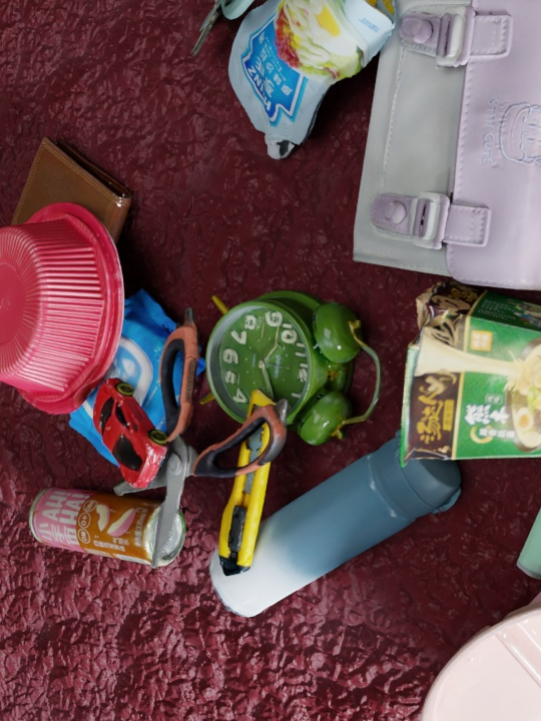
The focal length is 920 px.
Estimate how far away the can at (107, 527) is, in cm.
84.7
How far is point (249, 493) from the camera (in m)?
0.710
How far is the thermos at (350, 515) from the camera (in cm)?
72.1
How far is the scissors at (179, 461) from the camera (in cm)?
73.9
